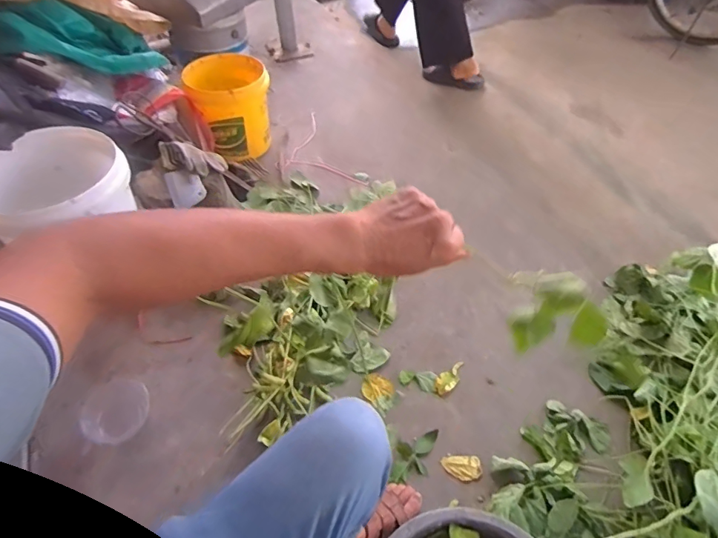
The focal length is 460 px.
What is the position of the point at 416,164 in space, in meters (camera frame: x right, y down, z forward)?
(0.209, -0.382, 1.683)

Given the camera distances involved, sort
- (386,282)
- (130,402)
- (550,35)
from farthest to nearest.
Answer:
(550,35) > (130,402) > (386,282)

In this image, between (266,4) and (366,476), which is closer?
(366,476)

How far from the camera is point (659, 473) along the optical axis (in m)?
0.892

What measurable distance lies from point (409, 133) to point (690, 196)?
1011mm

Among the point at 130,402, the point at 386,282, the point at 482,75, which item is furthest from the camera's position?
the point at 482,75

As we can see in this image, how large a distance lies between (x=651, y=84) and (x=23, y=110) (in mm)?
2266

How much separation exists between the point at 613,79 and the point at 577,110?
0.344 meters

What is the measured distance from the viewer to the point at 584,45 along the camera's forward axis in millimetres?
2210

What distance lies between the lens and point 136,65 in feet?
4.771

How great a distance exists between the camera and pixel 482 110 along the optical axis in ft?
6.144

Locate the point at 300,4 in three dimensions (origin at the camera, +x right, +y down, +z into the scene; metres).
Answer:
(-0.324, -1.452, 2.540)

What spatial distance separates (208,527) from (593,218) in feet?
4.581

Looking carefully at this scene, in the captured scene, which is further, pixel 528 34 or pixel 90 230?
pixel 528 34

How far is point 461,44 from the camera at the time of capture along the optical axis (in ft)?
6.260

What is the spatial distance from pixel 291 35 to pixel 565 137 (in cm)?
130.6

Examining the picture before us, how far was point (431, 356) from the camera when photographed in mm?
1104

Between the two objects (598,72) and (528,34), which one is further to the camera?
(528,34)

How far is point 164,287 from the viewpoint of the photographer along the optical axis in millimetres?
347

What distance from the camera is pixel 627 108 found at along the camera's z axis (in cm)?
186.8

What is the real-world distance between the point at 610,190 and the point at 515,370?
2.736 feet

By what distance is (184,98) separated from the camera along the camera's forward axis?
4.644 ft

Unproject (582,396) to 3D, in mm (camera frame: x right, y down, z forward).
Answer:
(506, 288, 1046)
